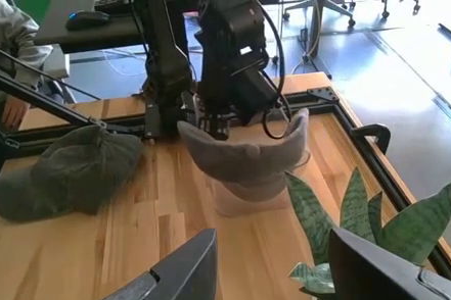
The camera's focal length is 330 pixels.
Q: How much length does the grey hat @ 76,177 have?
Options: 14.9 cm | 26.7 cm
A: 26.7 cm
